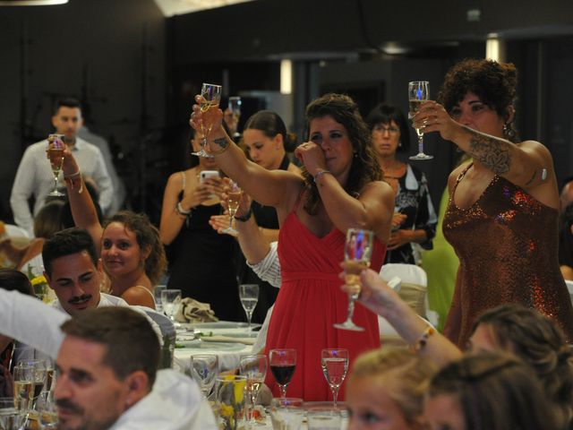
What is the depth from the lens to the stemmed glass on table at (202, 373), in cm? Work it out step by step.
Edge pixels: (206, 354), (206, 397)
Physical size parallel to the image plane ≈ 11.7 cm
Size in pixels = 397 − 354 = 43 px
Focal length ≈ 1870 px
Distance = focal length × physical size / size in pixels = 1870 × 11.7 / 43 = 508.8 cm
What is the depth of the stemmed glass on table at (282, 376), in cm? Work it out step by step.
Edge pixels: (282, 349), (282, 398)
Physical size parallel to the image plane ≈ 14.0 cm
Size in pixels = 398 − 349 = 49 px
Distance = focal length × physical size / size in pixels = 1870 × 14.0 / 49 = 534.3 cm
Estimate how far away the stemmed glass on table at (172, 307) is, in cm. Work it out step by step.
Edge pixels: (174, 289), (173, 321)
Physical size parallel to the image plane ≈ 13.8 cm
Size in pixels = √((174 − 173)² + (321 − 289)²) = 32 px
Distance = focal length × physical size / size in pixels = 1870 × 13.8 / 32 = 806.4 cm
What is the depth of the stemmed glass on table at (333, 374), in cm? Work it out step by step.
Edge pixels: (334, 348), (334, 407)
Physical size parallel to the image plane ≈ 16.6 cm
Size in pixels = 407 − 348 = 59 px
Distance = focal length × physical size / size in pixels = 1870 × 16.6 / 59 = 526.1 cm
